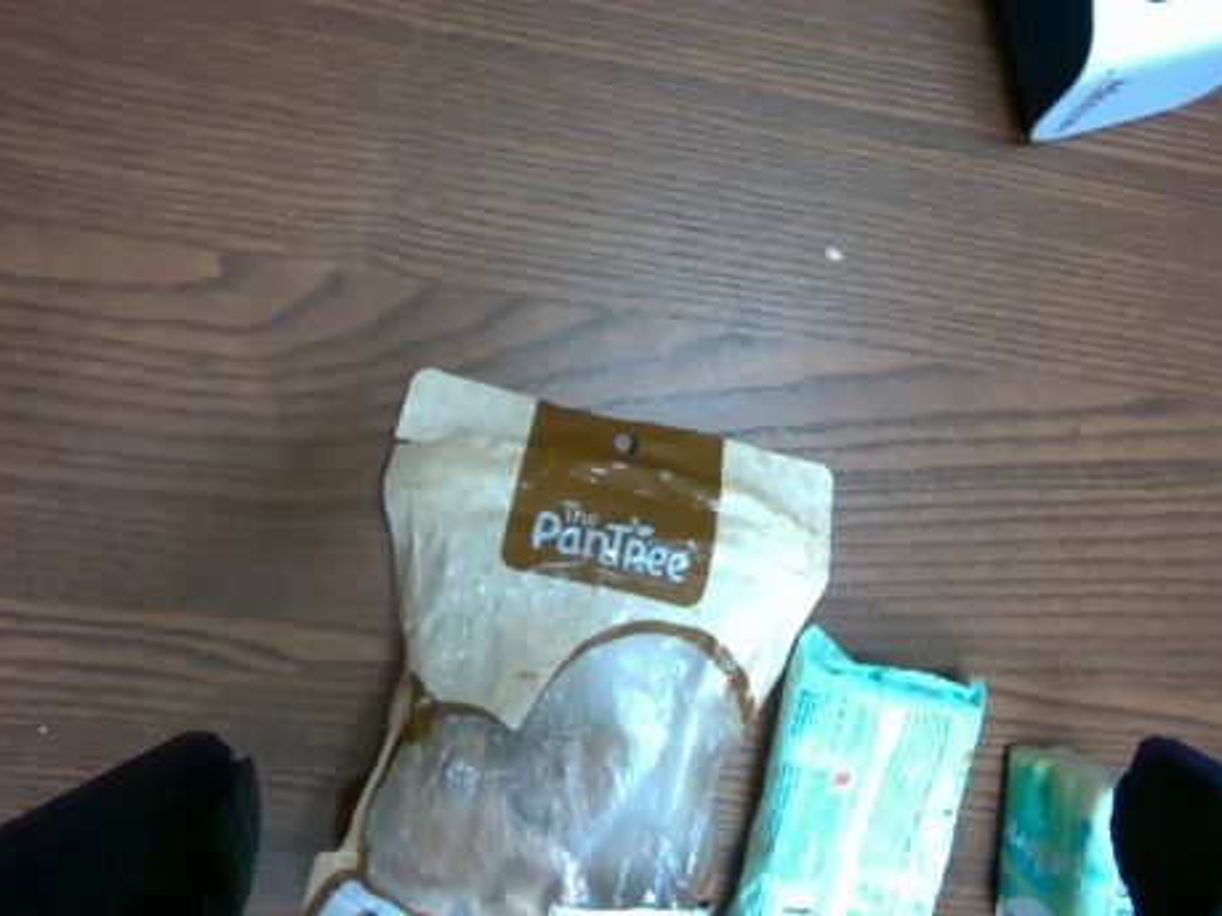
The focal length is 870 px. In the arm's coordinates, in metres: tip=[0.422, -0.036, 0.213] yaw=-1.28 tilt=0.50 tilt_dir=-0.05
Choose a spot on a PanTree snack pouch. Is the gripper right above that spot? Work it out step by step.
PanTree snack pouch: pixel (616, 544)
Spot straight below the gripper: (547, 591)
Error right in the picture ≈ 0.022 m
Error up in the picture ≈ 0.015 m
Picture right, in the arm's axes = (cos(yaw), sin(yaw)) = (cos(-1.28), sin(-1.28)) = (0.287, -0.958)
Picture up, in the arm's axes = (-sin(yaw), cos(yaw)) = (0.958, 0.287)
Move = error right × picture right + error up × picture up = 0.022 × (0.287, -0.958) + 0.015 × (0.958, 0.287) = (0.021, -0.017) m
Target = tip + move = (0.422, -0.036) + (0.021, -0.017) = (0.443, -0.053) m
Distance to move = √(0.021² + (-0.017)²) = 0.027 m
Lined up (within 0.02 m)? 0.027 ≥ 0.02, so no
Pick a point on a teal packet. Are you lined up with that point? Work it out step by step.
Teal packet: pixel (877, 736)
Spot straight below the gripper: (547, 591)
Error right in the picture ≈ 0.116 m
Error up in the picture ≈ -0.052 m
Picture right, in the arm's axes = (cos(yaw), sin(yaw)) = (cos(-1.28), sin(-1.28)) = (0.287, -0.958)
Picture up, in the arm's axes = (-sin(yaw), cos(yaw)) = (0.958, 0.287)
Move = error right × picture right + error up × picture up = 0.116 × (0.287, -0.958) + (-0.052) × (0.958, 0.287) = (-0.017, -0.126) m
Target = tip + move = (0.422, -0.036) + (-0.017, -0.126) = (0.405, -0.162) m
Distance to move = √((-0.017)² + (-0.126)²) = 0.127 m
Lined up (within 0.02 m)? 0.127 ≥ 0.02, so no
